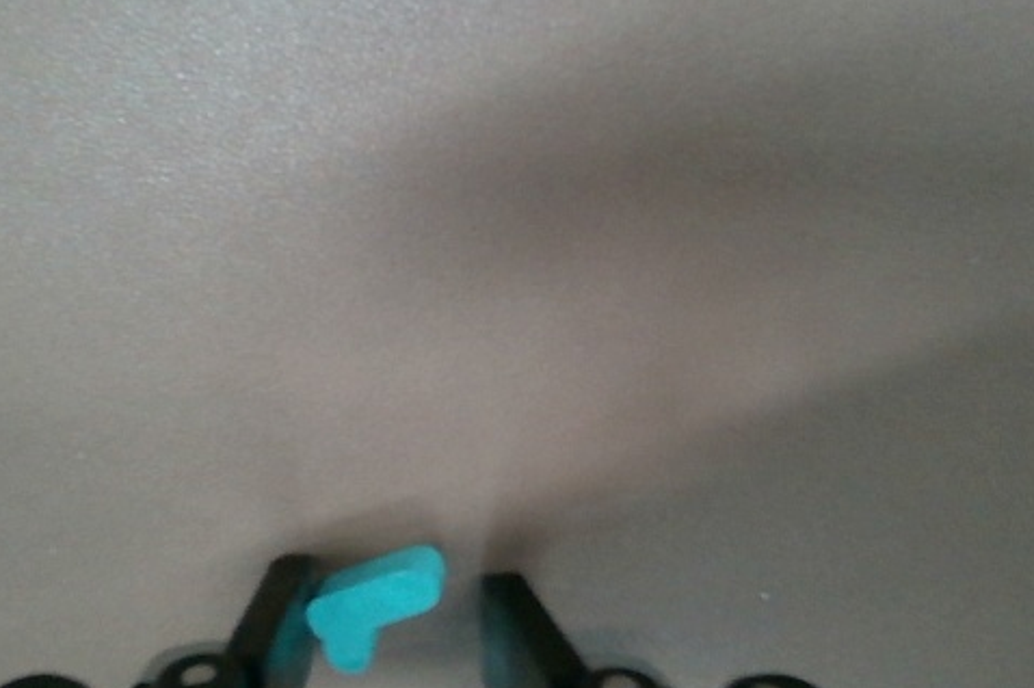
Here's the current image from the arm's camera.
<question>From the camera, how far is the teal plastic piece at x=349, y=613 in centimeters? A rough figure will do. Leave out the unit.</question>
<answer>15</answer>
